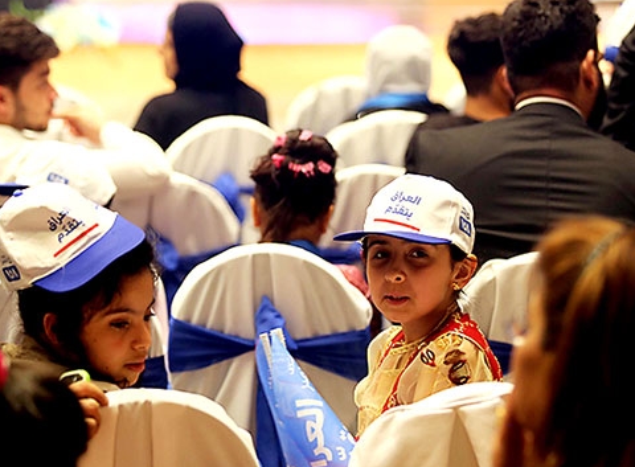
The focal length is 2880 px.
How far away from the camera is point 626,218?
646 centimetres

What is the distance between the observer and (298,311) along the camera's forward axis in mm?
6108

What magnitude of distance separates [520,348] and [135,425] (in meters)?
0.89

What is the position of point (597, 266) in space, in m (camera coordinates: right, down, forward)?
(0.26, 0.03, 2.66)

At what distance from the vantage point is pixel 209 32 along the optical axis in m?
11.5

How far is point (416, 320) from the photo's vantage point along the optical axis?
525cm

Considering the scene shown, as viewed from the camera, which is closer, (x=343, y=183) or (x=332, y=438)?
(x=332, y=438)

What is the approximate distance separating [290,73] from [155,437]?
16.2 meters

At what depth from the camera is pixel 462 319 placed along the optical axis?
525 centimetres

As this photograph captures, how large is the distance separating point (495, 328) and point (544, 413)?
3112mm

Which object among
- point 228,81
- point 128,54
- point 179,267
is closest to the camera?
point 179,267

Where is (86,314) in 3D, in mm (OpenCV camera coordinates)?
(-364, 127, 4528)

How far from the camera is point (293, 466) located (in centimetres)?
482

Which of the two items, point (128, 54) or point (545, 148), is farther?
point (128, 54)

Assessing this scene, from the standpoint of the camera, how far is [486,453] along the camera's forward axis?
3.34 metres

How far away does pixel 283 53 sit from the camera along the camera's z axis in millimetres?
20400

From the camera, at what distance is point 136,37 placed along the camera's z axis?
793 inches

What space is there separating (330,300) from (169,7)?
14298 mm

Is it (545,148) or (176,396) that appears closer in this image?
(176,396)

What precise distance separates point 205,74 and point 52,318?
7.17 meters

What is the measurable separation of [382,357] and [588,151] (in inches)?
57.8

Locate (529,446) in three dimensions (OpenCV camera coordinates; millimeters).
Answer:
(206, 206, 2787)

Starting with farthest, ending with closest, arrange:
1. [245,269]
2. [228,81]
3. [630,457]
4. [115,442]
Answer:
[228,81], [245,269], [115,442], [630,457]
